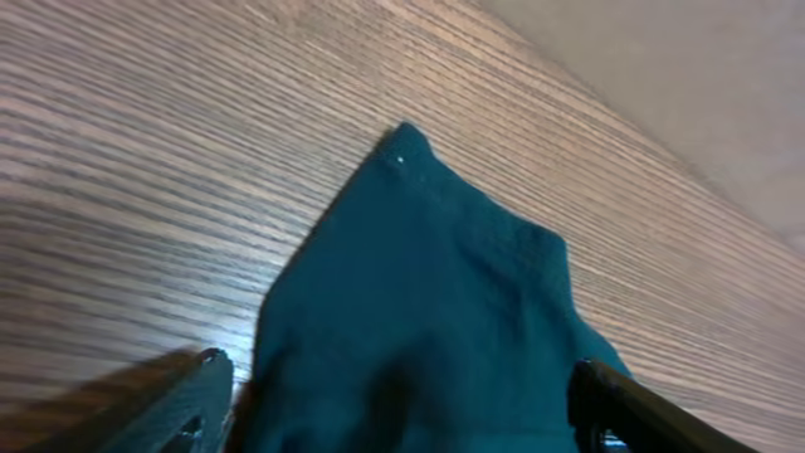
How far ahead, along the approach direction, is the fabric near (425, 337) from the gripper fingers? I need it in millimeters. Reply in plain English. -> Along where the gripper points, the separation between its tips and the fabric near (425, 337) is 36 millimeters.
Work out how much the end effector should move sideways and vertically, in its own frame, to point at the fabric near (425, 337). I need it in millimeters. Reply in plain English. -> To center the fabric near (425, 337) on the tool axis, the gripper moves 8 millimeters to the right and 22 millimeters down.
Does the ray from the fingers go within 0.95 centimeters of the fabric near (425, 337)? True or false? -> False
